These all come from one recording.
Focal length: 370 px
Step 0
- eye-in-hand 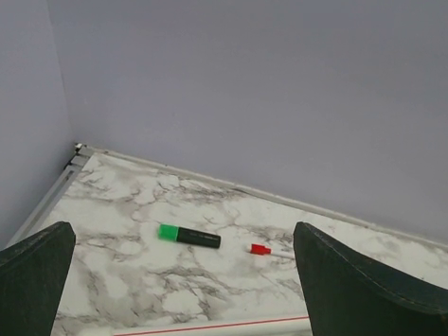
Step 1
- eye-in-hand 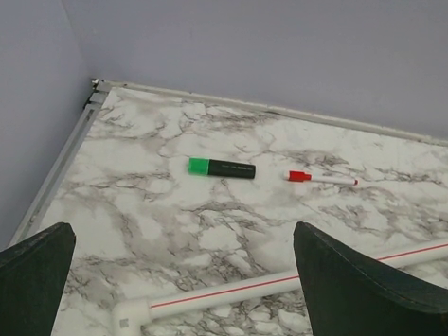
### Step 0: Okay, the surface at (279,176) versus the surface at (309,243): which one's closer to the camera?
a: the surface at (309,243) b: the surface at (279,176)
a: the surface at (309,243)

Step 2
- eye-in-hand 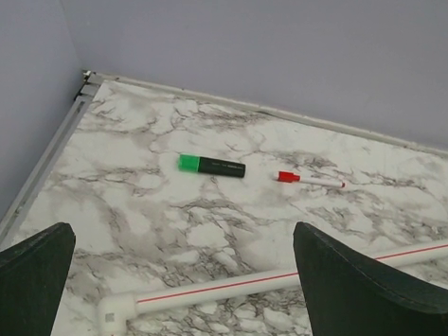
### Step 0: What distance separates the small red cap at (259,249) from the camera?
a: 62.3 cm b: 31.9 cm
a: 62.3 cm

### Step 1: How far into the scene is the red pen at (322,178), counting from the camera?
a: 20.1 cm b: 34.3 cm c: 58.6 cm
c: 58.6 cm

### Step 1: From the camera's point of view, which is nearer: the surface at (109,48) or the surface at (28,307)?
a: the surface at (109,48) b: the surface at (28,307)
b: the surface at (28,307)

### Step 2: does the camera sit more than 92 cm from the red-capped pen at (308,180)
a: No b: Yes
a: No

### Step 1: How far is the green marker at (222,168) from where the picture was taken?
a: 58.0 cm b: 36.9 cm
a: 58.0 cm

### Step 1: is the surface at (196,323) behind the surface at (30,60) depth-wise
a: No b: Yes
a: No

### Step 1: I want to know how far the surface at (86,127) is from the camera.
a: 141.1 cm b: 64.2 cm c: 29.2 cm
b: 64.2 cm

